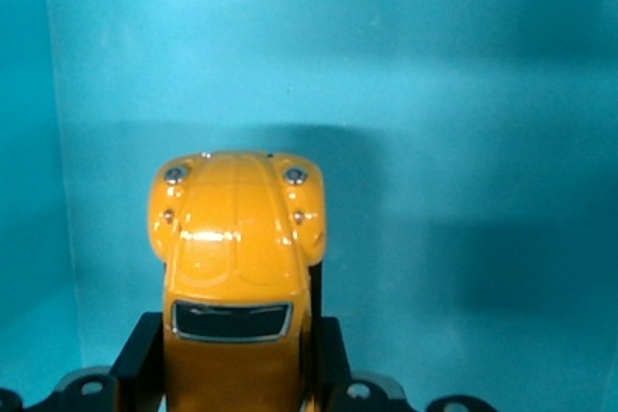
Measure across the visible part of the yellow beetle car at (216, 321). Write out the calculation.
Real size ≈ 3.6 cm
Edges: (164, 321), (310, 321)
Size in the image = 310 - 164 = 146 px
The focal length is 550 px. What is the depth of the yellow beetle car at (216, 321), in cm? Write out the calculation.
Distance from the camera = focal length × real size / size in the image = 550 × 3.6 / 146 = 13.6 cm
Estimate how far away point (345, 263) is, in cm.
21.3
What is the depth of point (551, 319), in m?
0.203
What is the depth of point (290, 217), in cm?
13.7
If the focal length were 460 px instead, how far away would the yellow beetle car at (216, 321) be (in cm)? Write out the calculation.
Distance from the camera = focal length × real size / size in the image = 460 × 3.6 / 146 = 11.3 cm
